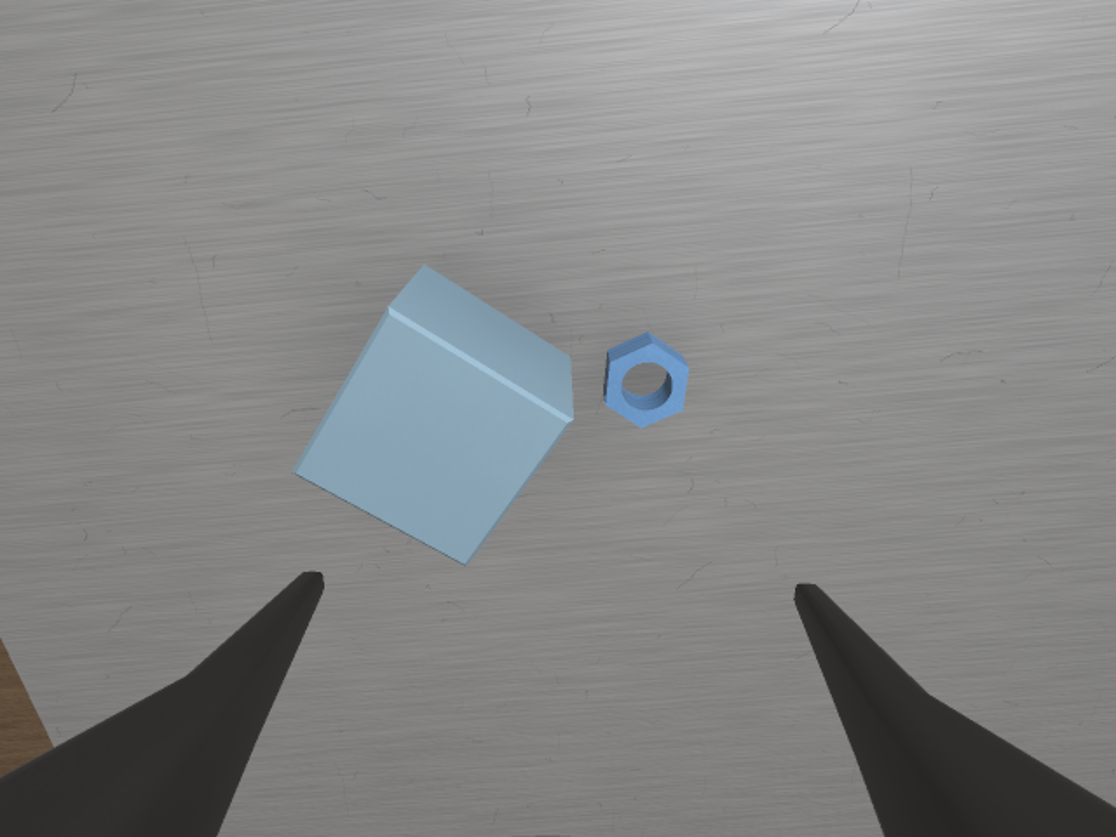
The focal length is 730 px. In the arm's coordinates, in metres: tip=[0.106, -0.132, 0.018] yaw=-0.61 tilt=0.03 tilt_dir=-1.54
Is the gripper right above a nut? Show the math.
Nut: at (656, 400)
Where the gripper would land: (558, 444)
Error right in the picture ~ 0.024 m
Error up in the picture ~ 0.016 m
Picture right, in the arm's axes = (cos(yaw), sin(yaw)) = (cos(-0.61), sin(-0.61)) = (0.820, -0.573)
Picture up, in the arm's axes = (-sin(yaw), cos(yaw)) = (0.573, 0.820)
Move = error right * picture right + error up * picture up = 0.024 * (0.820, -0.573) + 0.016 * (0.573, 0.820) = (0.029, -0.001) m
Target = tip + move = (0.106, -0.132) + (0.029, -0.001) = (0.135, -0.133) m
Length of the move = sqrt(0.029**2 + (-0.001)**2) = 0.029 m
Lined up (within 0.02 m)? 0.029 >= 0.02, so no
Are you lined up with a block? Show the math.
Block: at (442, 417)
Where the gripper would land: (558, 444)
Error right in the picture ~ -0.023 m
Error up in the picture ~ 0.026 m
Picture right, in the arm's axes = (cos(yaw), sin(yaw)) = (cos(-0.61), sin(-0.61)) = (0.820, -0.573)
Picture up, in the arm's axes = (-sin(yaw), cos(yaw)) = (0.573, 0.820)
Move = error right * picture right + error up * picture up = -0.023 * (0.820, -0.573) + 0.026 * (0.573, 0.820) = (-0.004, 0.034) m
Target = tip + move = (0.106, -0.132) + (-0.004, 0.034) = (0.102, -0.098) m
Length of the move = sqrt((-0.004)**2 + 0.034**2) = 0.034 m
Lined up (within 0.02 m)? 0.034 >= 0.02, so no
